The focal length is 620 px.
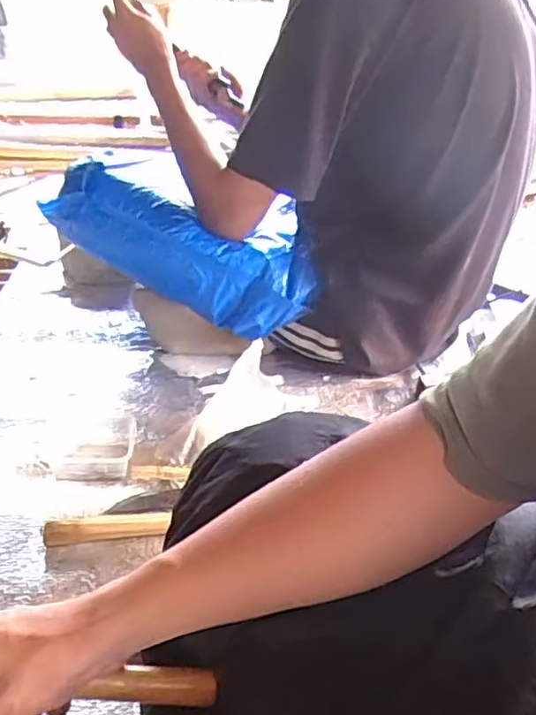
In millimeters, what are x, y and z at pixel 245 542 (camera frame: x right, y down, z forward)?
(-14, 109, 358)

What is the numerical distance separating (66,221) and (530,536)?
0.673 meters

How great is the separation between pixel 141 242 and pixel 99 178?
0.094 m

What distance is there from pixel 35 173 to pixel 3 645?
1.620 meters

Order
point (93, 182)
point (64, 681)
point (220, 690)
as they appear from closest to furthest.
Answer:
1. point (64, 681)
2. point (220, 690)
3. point (93, 182)

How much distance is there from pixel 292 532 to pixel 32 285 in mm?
888

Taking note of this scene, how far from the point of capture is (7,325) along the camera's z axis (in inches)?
38.34

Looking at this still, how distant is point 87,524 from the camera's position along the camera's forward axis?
62.9 cm

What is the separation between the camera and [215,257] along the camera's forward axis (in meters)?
0.834

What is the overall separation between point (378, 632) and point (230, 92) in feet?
2.830

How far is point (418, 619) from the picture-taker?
365 mm

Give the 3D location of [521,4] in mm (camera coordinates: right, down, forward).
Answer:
(263, -365, 706)

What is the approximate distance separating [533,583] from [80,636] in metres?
0.266

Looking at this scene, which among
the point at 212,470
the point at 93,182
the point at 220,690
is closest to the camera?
the point at 220,690

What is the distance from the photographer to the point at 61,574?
59.2 cm

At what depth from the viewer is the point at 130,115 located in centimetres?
164.0

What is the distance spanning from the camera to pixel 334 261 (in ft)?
2.770

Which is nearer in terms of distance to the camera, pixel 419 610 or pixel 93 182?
pixel 419 610

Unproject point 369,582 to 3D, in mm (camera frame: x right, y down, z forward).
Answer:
(60, 133, 359)

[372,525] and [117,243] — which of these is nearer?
[372,525]

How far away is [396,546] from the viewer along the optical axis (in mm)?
348

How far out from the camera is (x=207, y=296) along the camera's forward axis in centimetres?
85.2

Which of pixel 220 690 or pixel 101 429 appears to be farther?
pixel 101 429
